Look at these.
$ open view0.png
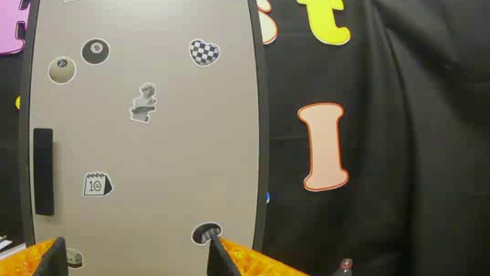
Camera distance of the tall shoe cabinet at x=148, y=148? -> about 42.4 centimetres
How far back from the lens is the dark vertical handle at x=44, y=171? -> about 36.6 centimetres
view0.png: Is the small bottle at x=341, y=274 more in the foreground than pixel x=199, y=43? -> no
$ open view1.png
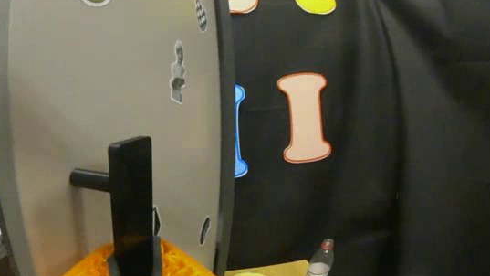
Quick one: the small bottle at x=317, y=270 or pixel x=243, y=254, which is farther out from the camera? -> pixel x=243, y=254
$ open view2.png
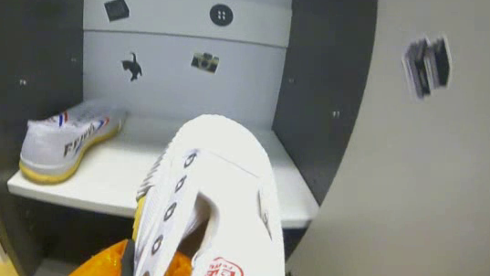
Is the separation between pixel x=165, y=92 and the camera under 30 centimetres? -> no
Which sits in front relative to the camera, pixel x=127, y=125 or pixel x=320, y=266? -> pixel x=320, y=266
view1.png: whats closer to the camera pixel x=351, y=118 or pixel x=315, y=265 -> pixel x=315, y=265
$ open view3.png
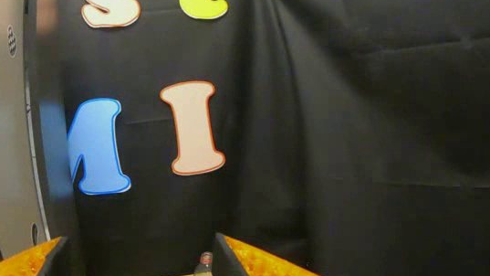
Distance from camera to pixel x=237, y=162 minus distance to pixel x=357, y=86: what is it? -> about 19.9 centimetres
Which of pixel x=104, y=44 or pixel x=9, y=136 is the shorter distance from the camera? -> pixel x=9, y=136
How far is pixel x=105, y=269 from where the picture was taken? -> about 79.3 centimetres
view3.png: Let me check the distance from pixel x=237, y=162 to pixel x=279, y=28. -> about 48.6 centimetres
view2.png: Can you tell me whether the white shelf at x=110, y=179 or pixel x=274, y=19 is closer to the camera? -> the white shelf at x=110, y=179
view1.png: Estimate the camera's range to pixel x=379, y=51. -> about 88.7 centimetres
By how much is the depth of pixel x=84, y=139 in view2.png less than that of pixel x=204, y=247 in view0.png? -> 15.8 centimetres
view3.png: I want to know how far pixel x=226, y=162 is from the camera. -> about 90.9 centimetres
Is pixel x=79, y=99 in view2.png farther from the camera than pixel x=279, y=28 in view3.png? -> no
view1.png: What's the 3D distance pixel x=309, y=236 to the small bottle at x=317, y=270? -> about 30.4 centimetres
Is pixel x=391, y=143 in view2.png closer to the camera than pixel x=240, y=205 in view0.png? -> yes
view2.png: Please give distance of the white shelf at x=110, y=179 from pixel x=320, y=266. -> about 23.7 centimetres
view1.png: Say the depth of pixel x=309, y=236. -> about 98.5 centimetres
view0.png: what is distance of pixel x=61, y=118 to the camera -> about 38.2 centimetres
